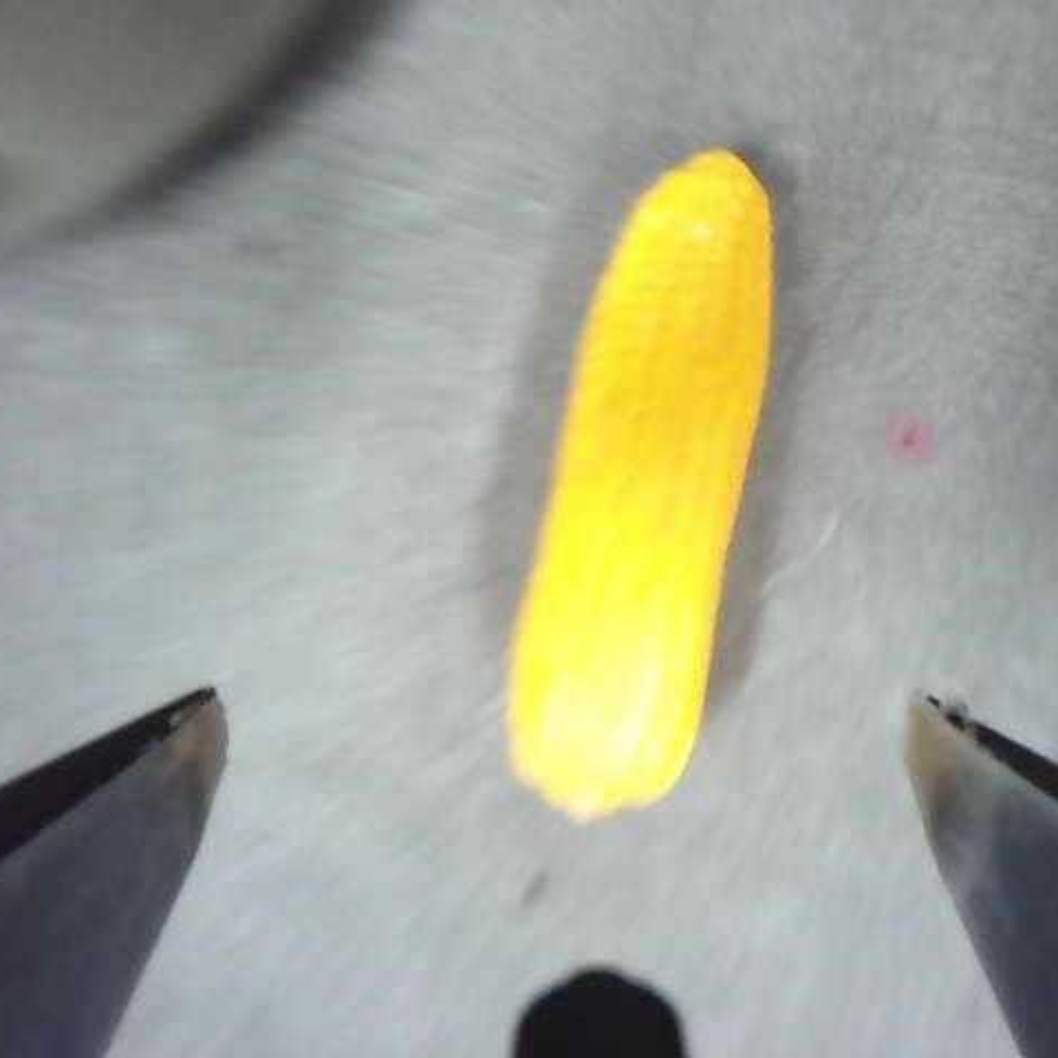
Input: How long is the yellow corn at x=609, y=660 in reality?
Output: 14.0 cm
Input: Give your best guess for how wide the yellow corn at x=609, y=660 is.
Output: 3.9 cm
